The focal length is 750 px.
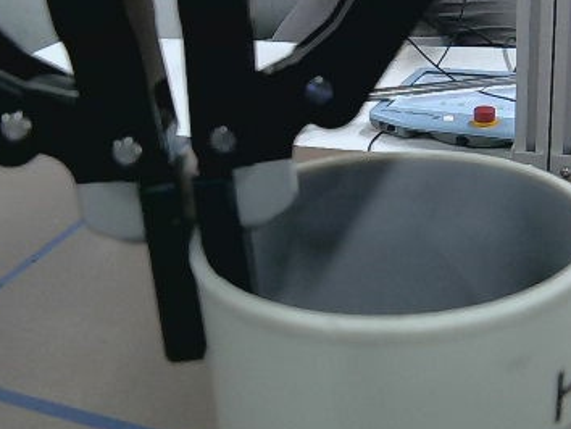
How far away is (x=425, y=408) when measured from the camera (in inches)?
5.47

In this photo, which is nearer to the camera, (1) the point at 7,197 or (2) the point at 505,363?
(2) the point at 505,363

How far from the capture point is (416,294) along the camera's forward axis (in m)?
0.212

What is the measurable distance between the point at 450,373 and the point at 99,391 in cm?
39.9

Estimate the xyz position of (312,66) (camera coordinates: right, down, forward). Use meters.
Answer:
(0.005, -0.029, 0.145)

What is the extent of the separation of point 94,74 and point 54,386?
404 millimetres

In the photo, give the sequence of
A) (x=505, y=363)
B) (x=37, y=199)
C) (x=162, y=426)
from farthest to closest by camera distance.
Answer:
(x=37, y=199) > (x=162, y=426) > (x=505, y=363)

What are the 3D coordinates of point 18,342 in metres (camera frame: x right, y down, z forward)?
(-0.189, 0.090, 0.554)

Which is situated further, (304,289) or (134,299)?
(134,299)

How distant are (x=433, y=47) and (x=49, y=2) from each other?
128.6cm

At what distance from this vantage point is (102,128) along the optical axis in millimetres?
152

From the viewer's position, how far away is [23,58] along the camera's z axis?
16.0 cm

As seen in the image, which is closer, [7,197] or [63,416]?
[63,416]

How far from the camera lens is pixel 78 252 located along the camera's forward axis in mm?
657

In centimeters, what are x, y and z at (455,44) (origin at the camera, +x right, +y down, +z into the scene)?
(34.8, -34.9, 149.0)

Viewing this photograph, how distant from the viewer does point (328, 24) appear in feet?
0.475

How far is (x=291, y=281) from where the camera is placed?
208 mm

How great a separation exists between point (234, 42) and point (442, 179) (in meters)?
0.085

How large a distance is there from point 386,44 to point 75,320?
1.553 ft

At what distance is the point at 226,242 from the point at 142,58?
0.136ft

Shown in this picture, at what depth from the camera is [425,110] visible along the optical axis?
1.029m

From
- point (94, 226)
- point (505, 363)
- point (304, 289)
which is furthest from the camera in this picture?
point (304, 289)

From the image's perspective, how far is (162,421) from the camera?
0.464 metres
